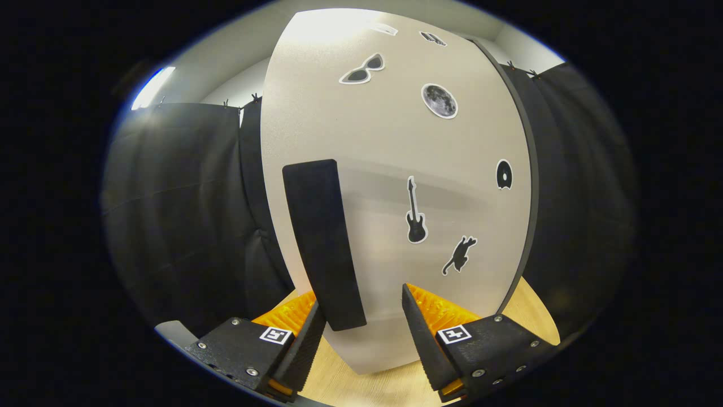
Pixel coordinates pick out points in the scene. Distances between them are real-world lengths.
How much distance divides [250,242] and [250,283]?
285 mm

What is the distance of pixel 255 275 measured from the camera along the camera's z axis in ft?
2.914

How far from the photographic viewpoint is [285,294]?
1.011m

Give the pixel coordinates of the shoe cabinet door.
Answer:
(396, 147)

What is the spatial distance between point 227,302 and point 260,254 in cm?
41.9

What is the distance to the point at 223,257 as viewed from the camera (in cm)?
75.9

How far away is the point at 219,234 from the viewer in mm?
762

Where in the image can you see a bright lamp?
(152, 87)

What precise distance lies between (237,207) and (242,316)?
754mm

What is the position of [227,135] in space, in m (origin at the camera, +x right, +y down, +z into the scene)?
(-0.854, -0.532, 0.802)

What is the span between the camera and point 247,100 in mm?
829

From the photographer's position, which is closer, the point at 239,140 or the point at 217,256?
the point at 217,256

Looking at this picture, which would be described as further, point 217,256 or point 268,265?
point 268,265

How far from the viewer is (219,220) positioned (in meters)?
0.775

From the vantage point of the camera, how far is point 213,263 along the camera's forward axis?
0.698m

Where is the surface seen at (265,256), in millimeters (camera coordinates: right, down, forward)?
(-614, 319, 973)

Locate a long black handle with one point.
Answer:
(322,243)

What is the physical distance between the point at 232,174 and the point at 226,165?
74 mm

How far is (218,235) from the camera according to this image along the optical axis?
760 millimetres
